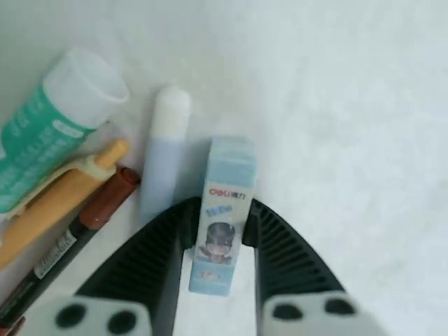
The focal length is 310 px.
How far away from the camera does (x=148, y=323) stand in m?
0.073

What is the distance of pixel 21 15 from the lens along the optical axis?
0.325 ft

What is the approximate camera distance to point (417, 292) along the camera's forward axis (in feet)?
0.480

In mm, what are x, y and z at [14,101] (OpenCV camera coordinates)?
(-77, -24, 112)

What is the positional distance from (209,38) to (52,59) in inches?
2.08

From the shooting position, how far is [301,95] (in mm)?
108

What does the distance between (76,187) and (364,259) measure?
4.78 inches

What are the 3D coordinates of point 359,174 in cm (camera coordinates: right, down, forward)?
(4.9, 0.2, 12.1)

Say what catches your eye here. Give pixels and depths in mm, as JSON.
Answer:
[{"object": "eraser", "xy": [225, 179], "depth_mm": 108}]

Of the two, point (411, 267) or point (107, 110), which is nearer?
point (107, 110)

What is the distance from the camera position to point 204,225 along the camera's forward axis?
117mm

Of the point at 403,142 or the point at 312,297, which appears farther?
the point at 403,142

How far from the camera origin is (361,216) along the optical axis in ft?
0.423

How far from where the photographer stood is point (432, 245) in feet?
0.443

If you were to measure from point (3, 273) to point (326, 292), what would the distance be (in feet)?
0.499

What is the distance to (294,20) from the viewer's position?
9.8 cm
